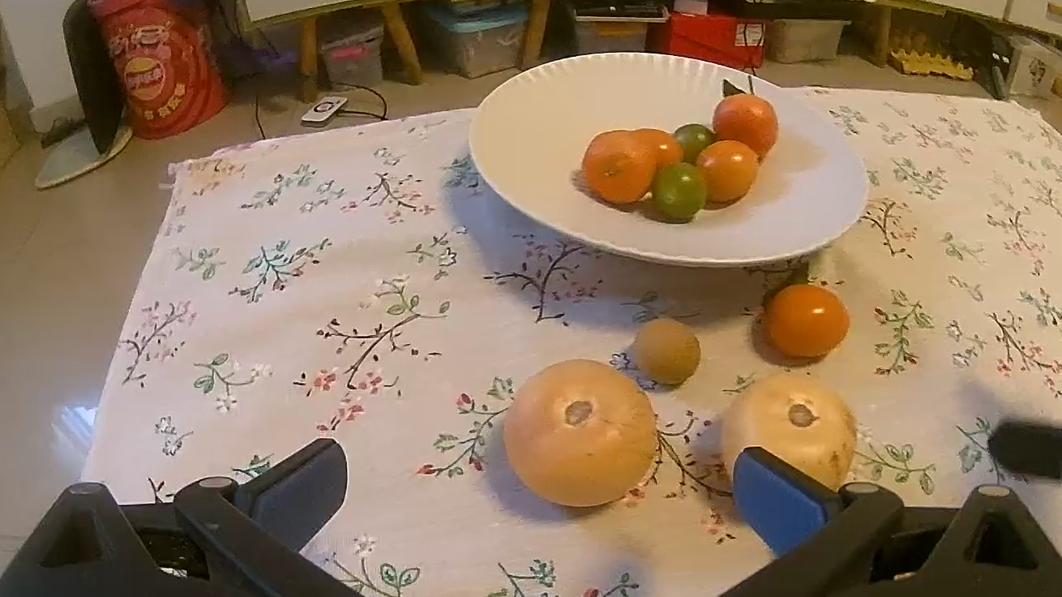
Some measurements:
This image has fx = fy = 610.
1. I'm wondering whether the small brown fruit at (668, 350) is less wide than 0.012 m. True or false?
false
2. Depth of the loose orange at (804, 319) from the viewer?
0.242 m
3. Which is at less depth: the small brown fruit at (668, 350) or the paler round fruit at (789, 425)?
the paler round fruit
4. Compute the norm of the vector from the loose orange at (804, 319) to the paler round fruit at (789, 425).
0.069 m
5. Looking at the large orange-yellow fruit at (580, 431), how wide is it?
0.051 m
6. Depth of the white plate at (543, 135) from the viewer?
0.335 m
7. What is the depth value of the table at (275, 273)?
0.288 m
